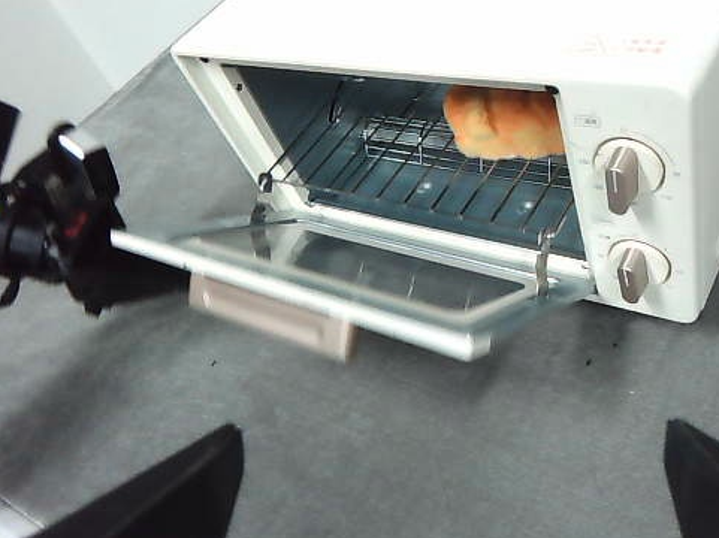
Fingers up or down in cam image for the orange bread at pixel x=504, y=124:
up
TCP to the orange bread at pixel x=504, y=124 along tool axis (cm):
30.6
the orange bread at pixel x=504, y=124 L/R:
right
